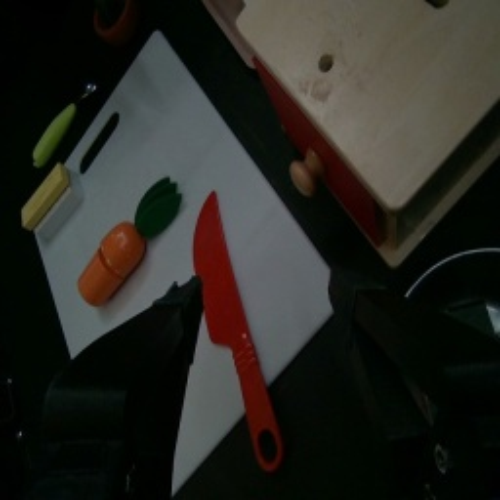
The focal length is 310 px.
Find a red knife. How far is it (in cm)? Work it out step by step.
Pixel: (227, 323)
Edges: (212, 340), (248, 330)
Size in the image = sqrt((248 - 212)^2 + (340 - 330)^2) = 37 px
True size ≈ 3.5 cm
Depth = focal length * true size / size in the image = 310 * 3.5 / 37 = 29.3 cm
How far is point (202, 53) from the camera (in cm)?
36.5
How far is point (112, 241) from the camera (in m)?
0.308
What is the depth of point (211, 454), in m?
0.260
